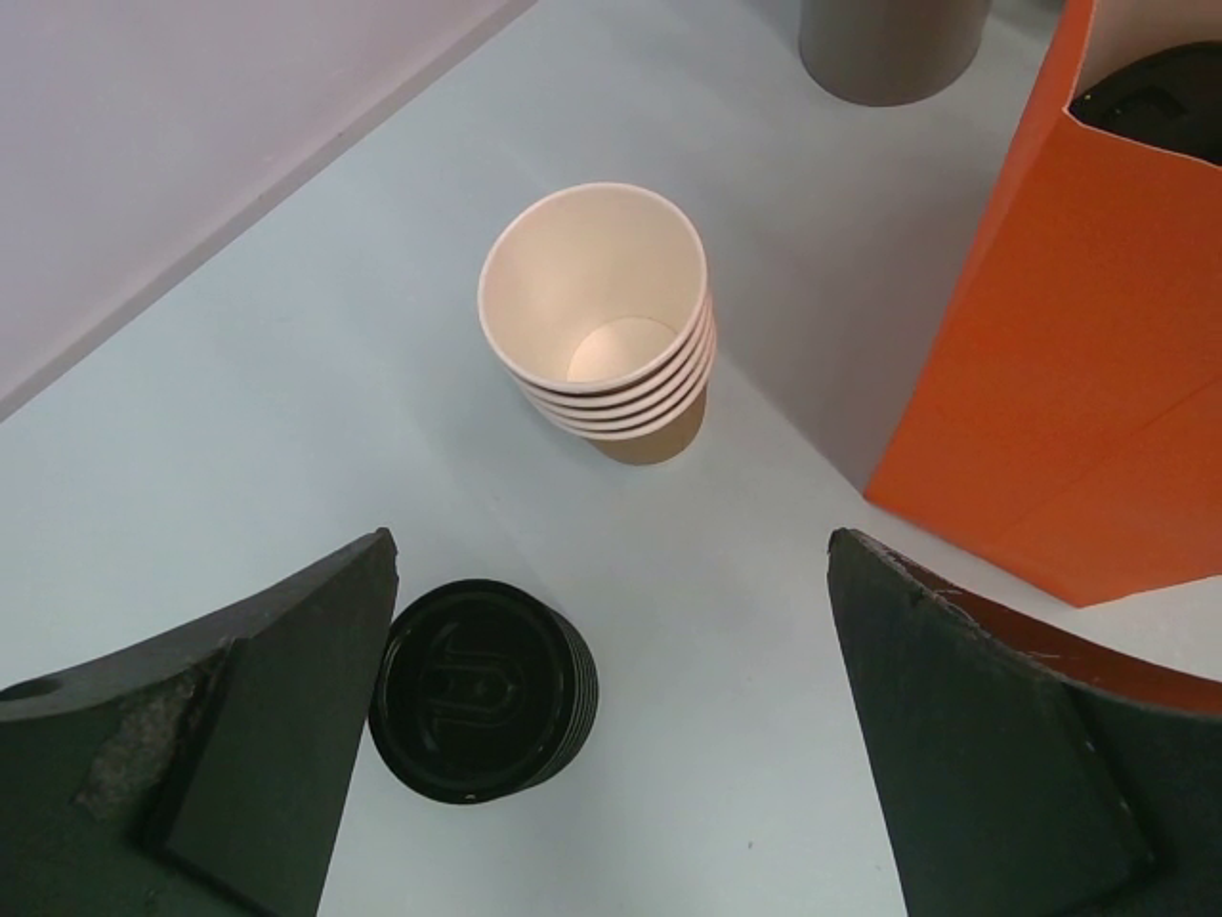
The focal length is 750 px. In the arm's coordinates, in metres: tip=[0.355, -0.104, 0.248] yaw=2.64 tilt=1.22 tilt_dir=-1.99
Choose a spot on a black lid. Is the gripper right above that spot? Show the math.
Black lid: at (478, 688)
Where the gripper would land: (712, 652)
Error right in the picture ≈ -0.095 m
Error up in the picture ≈ -0.019 m
Picture right, in the arm's axes = (cos(yaw), sin(yaw)) = (cos(2.64), sin(2.64)) = (-0.877, 0.481)
Picture up, in the arm's axes = (-sin(yaw), cos(yaw)) = (-0.481, -0.877)
Move = error right * picture right + error up * picture up = -0.095 * (-0.877, 0.481) + (-0.019) * (-0.481, -0.877) = (0.092, -0.029) m
New position = tip + move = (0.355, -0.104) + (0.092, -0.029) = (0.447, -0.133) m
Length of the move = sqrt(0.092^2 + (-0.029)^2) = 0.096 m
Lined up (within 0.02 m)? 0.096 >= 0.02, so no
